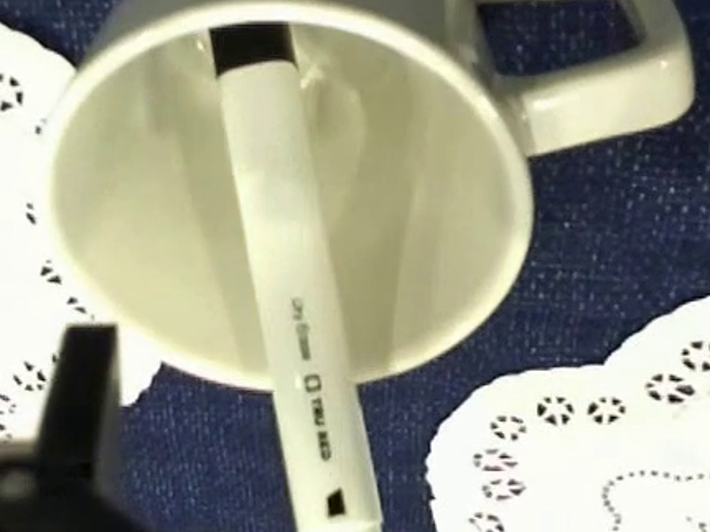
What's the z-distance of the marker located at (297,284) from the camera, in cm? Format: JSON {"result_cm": 25}
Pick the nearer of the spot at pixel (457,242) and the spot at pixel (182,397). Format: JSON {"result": "spot at pixel (457,242)"}
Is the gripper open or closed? It can't be told for sure, since only one dark part, possibly a finger, shows at the lower left.
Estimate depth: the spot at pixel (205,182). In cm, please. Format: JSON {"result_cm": 26}
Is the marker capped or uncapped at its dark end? It's hard to say, because the dark end is tucked inside the mug and only partly visible.
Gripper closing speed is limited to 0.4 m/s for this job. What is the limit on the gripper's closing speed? The gripper's closing speed is limited to 0.4 m/s.
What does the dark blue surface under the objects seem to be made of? It seems to be a woven fabric, similar to denim.
